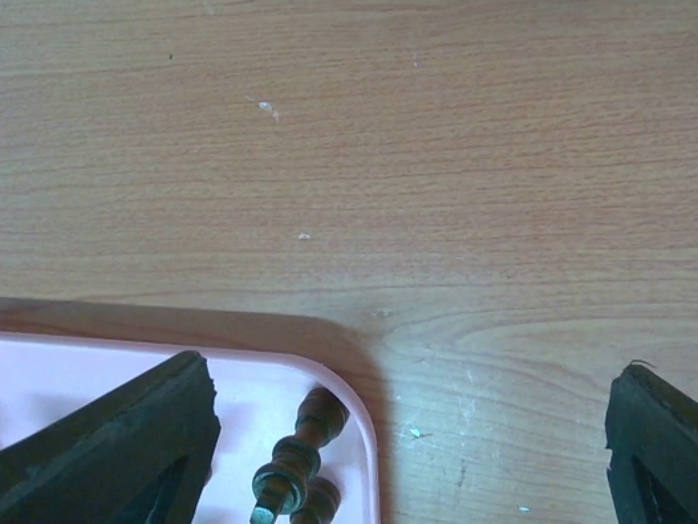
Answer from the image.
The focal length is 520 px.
Does the pink tray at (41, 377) appear on the left or right relative to the tool tip?
a. left b. right
a
how far ahead along the gripper direction is the pink tray
a. 0.6 inches b. 3.6 inches c. 2.0 inches d. 1.0 inches
b
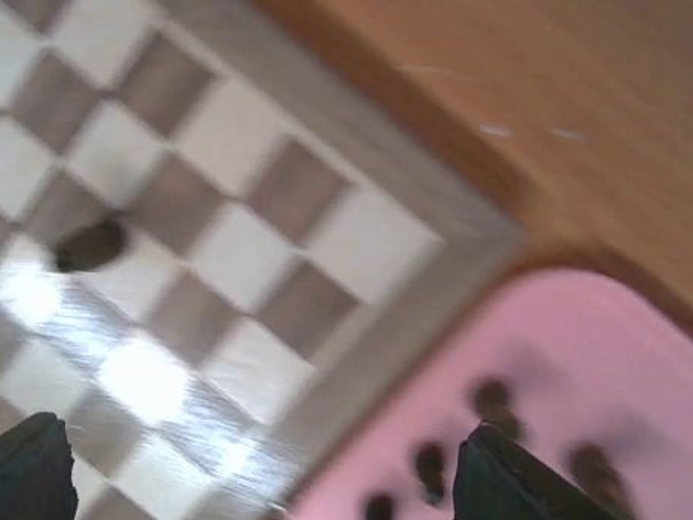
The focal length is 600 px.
Does the pink tray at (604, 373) appear on the left or right relative to the tool tip?
a. left b. right
b
how far ahead along the gripper direction is the pink tray
a. 2.2 inches b. 16.9 inches c. 4.4 inches d. 8.6 inches
c
